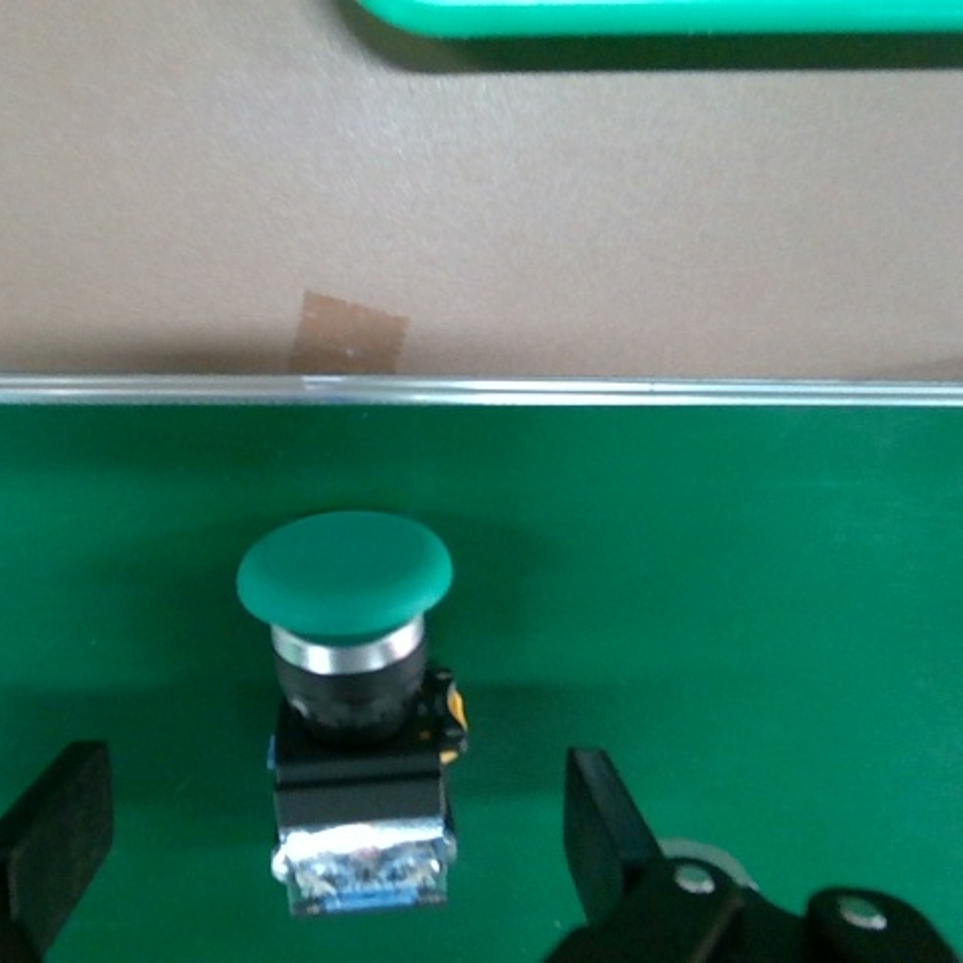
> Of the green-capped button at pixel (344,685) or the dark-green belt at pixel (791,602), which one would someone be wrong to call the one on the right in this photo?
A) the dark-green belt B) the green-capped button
B) the green-capped button
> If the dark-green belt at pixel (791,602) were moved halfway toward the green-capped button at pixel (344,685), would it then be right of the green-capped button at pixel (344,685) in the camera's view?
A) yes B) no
A) yes
